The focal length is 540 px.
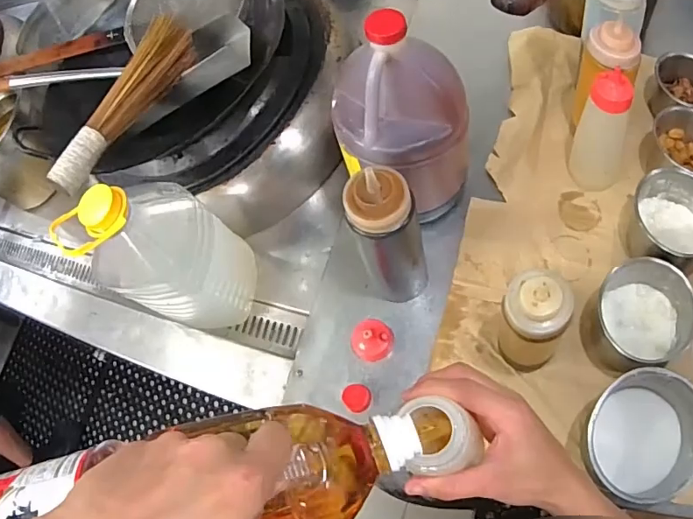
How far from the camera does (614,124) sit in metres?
0.599

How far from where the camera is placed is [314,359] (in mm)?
673

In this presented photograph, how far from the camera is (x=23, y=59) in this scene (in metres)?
0.803

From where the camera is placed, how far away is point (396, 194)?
49.7 cm

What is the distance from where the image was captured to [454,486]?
0.341 meters

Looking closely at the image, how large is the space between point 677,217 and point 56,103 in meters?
0.954

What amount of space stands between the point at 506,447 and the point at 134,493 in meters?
0.254

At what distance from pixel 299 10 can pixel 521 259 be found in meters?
0.514

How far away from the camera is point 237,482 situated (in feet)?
0.666

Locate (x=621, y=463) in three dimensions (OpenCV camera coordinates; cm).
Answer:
(30.3, 22.1, 51.0)

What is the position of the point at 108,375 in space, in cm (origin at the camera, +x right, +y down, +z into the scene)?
(-80.4, 38.9, 168.2)

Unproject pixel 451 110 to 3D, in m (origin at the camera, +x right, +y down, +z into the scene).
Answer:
(0.109, -0.156, 0.545)

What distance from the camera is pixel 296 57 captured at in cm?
78.4

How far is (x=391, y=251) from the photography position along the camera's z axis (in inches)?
22.55

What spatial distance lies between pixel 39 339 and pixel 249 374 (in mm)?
1537

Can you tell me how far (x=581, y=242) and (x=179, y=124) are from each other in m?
0.599

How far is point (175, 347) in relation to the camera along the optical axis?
74.0 centimetres
